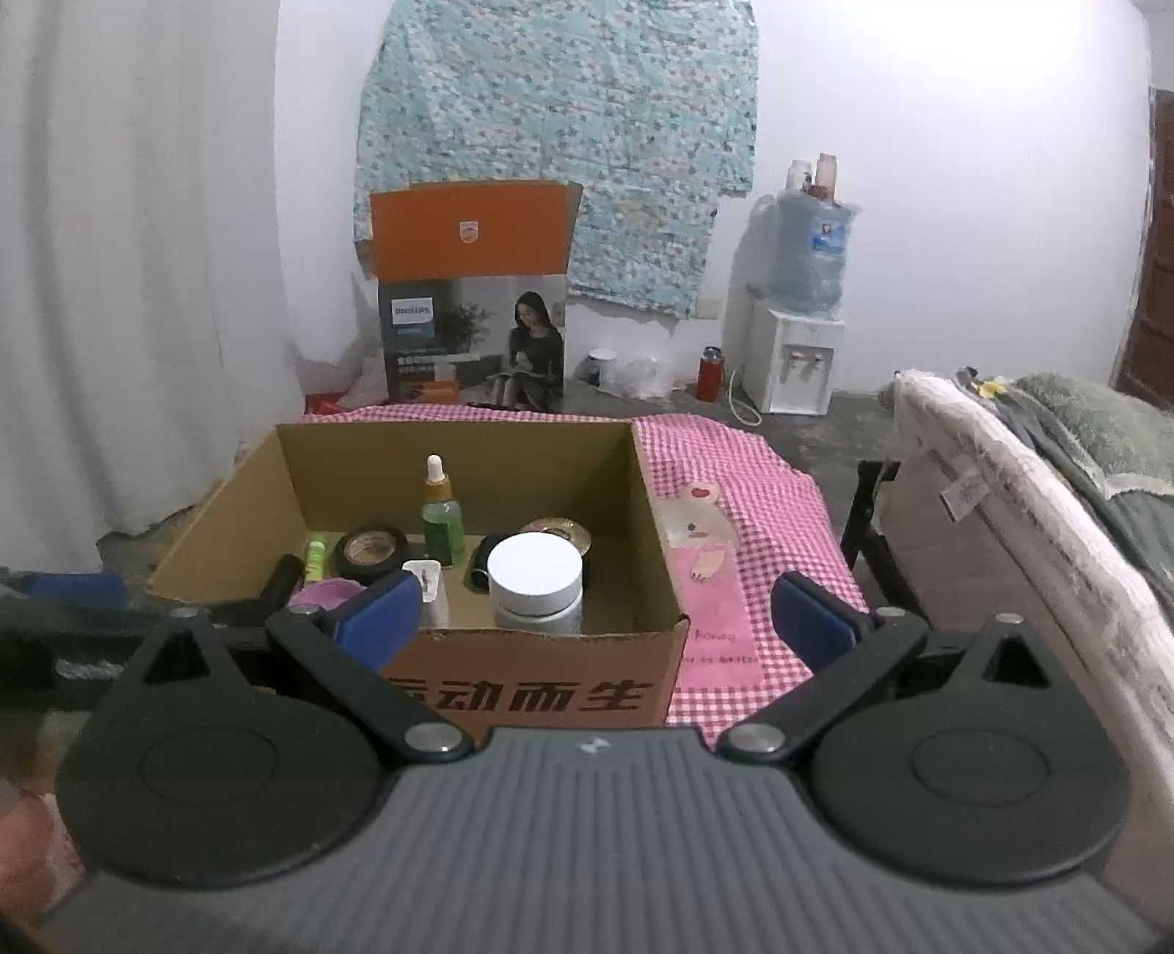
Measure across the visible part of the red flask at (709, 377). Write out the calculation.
Physical size: about 19.8 cm
Endpoints: (706, 401), (715, 346)
Size in pixels = sqrt((715 - 706)^2 + (401 - 346)^2) = 56 px
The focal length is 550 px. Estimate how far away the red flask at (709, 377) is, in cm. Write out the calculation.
Depth = focal length * physical size / size in pixels = 550 * 19.8 / 56 = 194.5 cm
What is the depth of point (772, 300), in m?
1.784
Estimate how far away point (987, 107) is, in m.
1.432
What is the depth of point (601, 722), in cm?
29.0
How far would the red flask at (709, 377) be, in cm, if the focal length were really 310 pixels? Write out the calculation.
Depth = focal length * physical size / size in pixels = 310 * 19.8 / 56 = 109.6 cm
